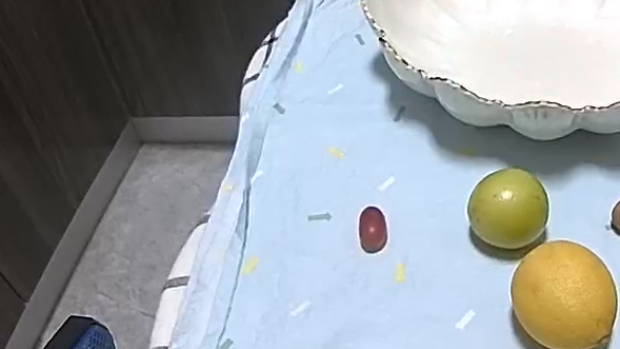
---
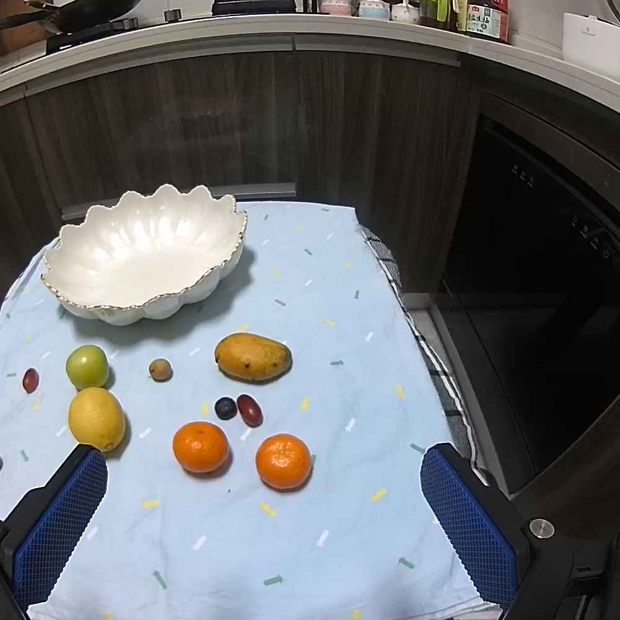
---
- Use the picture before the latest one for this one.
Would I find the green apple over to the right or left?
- Right.
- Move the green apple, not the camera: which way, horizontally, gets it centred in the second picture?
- Right.
